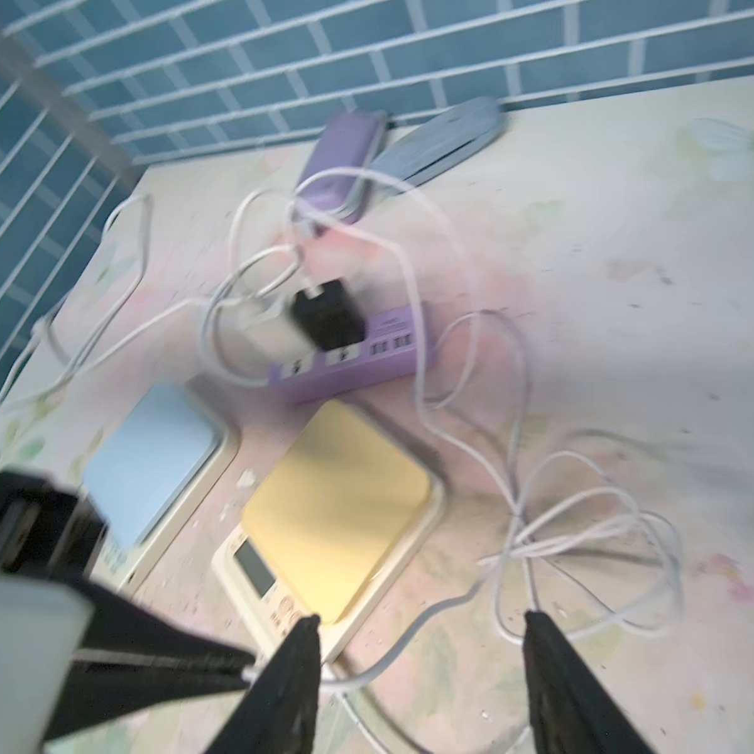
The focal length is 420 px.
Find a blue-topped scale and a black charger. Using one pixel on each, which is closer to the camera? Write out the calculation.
Blue-topped scale: at (155, 469), depth ≈ 41.4 cm
Black charger: at (328, 313), depth ≈ 36.9 cm
Compare the depths: 36.9 < 41.4
Answer: black charger
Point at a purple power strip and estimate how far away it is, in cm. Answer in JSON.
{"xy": [357, 365], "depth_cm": 39.1}
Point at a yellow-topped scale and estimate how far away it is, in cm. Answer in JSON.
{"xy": [338, 502], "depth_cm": 33.3}
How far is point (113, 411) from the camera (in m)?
0.525
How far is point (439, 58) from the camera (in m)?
0.489
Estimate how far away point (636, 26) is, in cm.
41.0
